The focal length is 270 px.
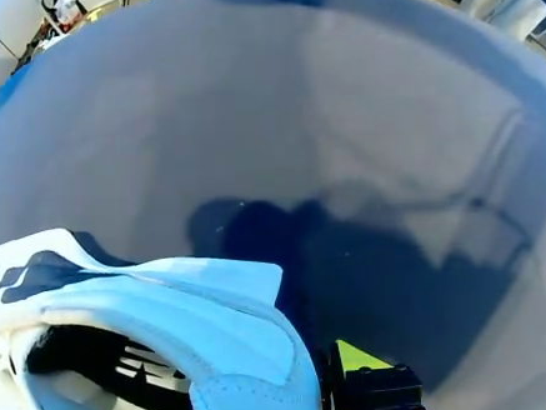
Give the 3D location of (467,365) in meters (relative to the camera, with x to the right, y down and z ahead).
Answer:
(0.163, 0.133, 0.147)

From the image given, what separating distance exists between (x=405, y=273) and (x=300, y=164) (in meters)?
0.11

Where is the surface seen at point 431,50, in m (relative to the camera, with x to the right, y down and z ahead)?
(0.156, -0.172, 0.208)

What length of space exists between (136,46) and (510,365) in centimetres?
49.7

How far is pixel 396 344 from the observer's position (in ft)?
0.51

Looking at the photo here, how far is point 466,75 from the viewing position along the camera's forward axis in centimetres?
20.3

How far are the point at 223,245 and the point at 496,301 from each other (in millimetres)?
233

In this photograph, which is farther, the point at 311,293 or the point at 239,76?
the point at 239,76

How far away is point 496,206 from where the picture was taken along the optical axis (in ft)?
0.57

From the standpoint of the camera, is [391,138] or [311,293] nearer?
[311,293]

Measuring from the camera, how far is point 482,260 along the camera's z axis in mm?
165

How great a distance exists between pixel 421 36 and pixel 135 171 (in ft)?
1.00

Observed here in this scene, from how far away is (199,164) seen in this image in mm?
183

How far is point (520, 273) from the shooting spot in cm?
16.1

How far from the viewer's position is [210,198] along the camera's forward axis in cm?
17.8

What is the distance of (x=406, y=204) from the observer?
0.17m

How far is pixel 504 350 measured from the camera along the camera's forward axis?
146mm

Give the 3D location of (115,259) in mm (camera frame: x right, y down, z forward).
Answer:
(-120, 36, 171)

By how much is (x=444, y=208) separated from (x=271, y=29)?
0.716 feet

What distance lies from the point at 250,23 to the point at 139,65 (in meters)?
0.11

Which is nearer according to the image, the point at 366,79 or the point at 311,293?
the point at 311,293
